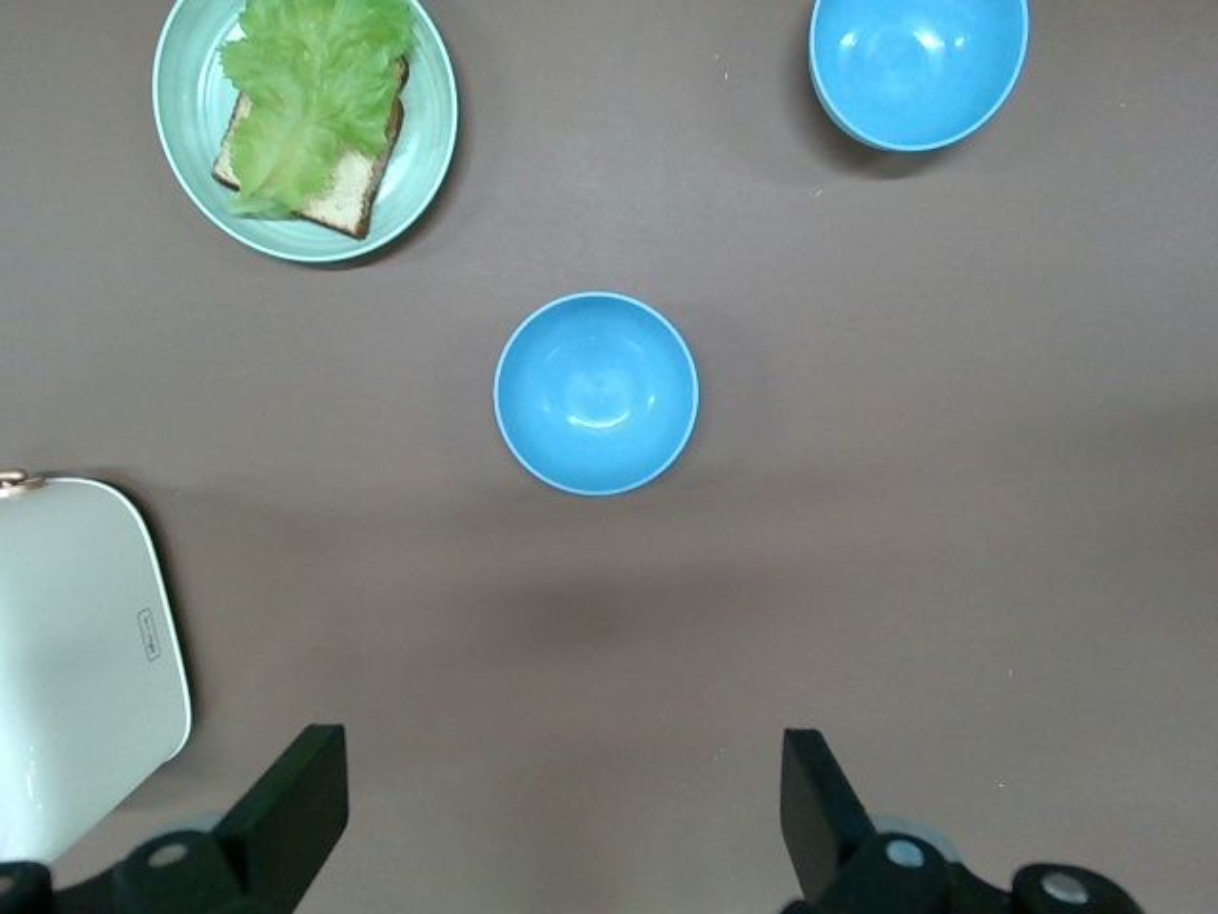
### check: width of the blue bowl @ (594, 376) < 60 millimeters? Reply YES or NO.
NO

